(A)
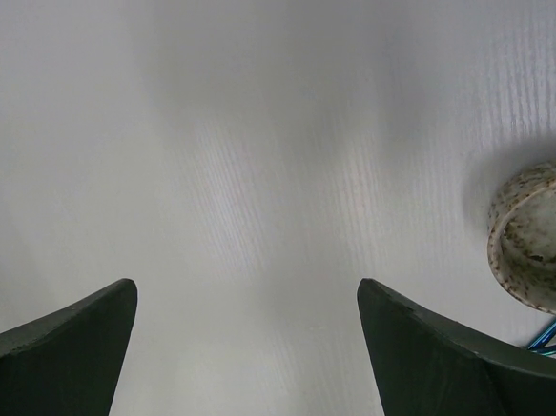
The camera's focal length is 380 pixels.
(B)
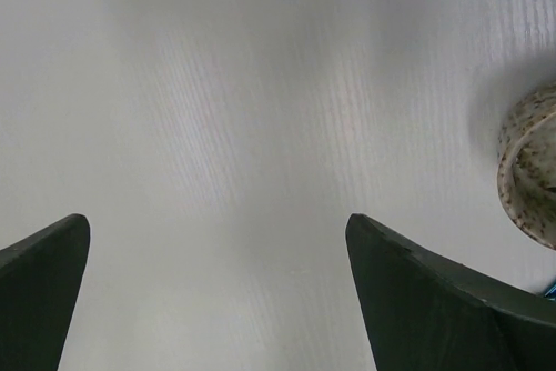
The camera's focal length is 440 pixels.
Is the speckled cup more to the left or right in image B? Right
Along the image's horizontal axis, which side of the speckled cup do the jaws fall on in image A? Left
